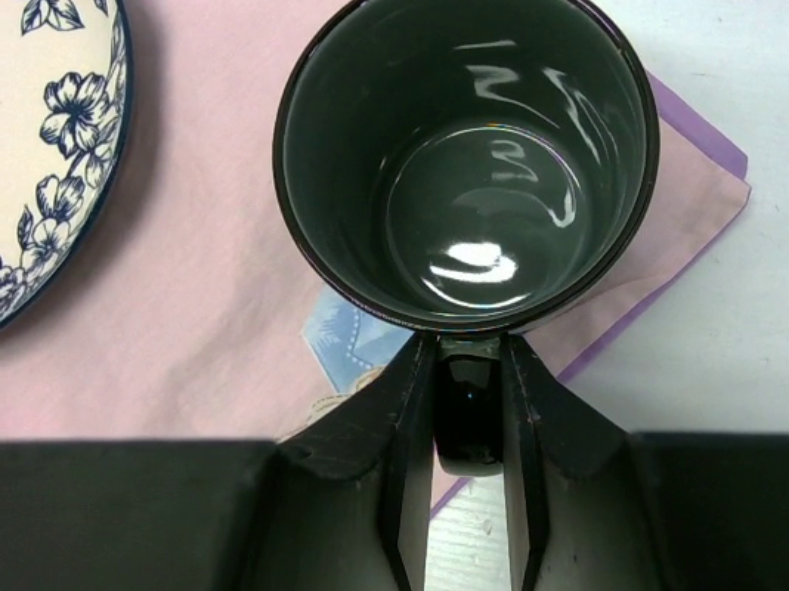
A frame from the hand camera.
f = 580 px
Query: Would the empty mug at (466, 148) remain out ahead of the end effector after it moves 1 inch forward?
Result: Yes
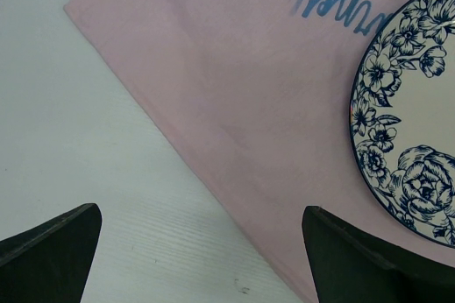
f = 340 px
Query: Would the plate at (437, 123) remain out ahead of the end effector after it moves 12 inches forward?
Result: No
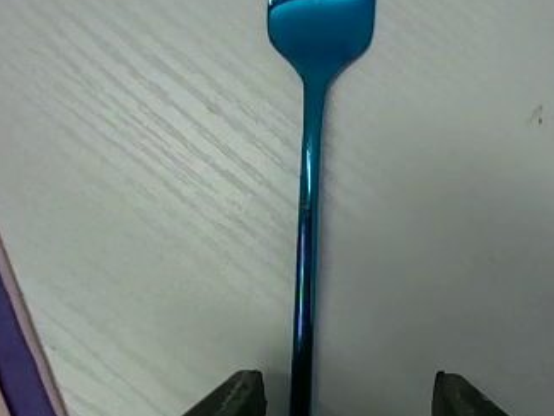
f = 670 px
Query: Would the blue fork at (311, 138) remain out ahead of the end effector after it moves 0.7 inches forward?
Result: Yes
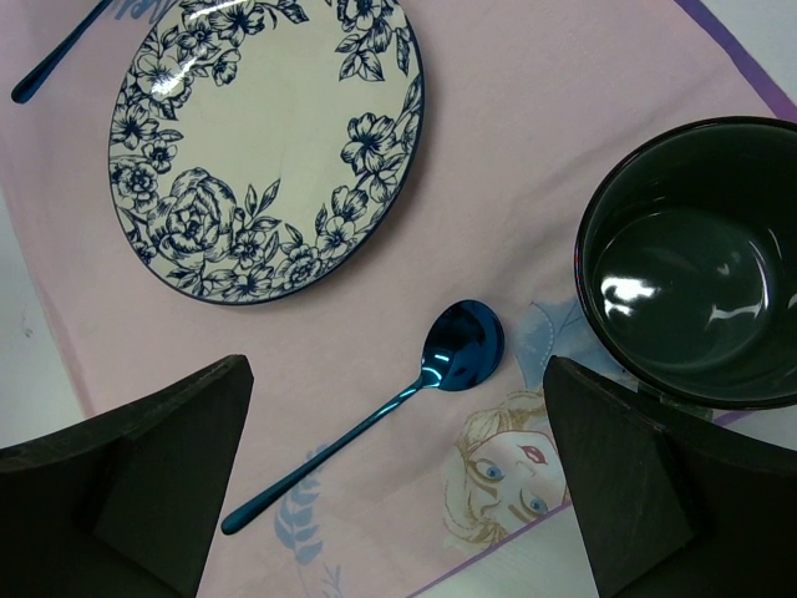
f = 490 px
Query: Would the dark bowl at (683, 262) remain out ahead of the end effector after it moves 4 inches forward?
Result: No
